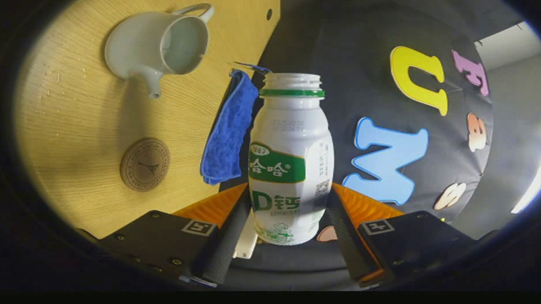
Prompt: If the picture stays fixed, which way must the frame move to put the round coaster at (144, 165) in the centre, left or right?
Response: left

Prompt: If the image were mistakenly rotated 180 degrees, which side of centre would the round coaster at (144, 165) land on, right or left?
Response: right

